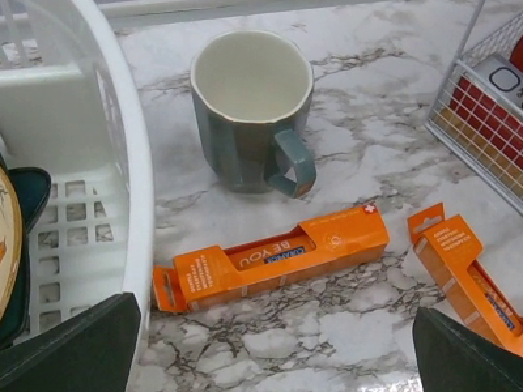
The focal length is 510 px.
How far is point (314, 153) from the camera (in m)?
0.456
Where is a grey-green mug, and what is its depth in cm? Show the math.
Location: (251, 79)
Endpoints: (250, 30), (254, 191)
Apparent size = √((254 − 250)² + (191 − 30)²) = 161 px
Physical size ≈ 12.0 cm
Depth = focal length × physical size / apparent size = 510 × 12.0 / 161 = 38.0 cm
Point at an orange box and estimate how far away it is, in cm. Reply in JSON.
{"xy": [446, 246], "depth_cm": 39.1}
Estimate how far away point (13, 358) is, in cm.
10.2
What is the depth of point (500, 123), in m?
0.423
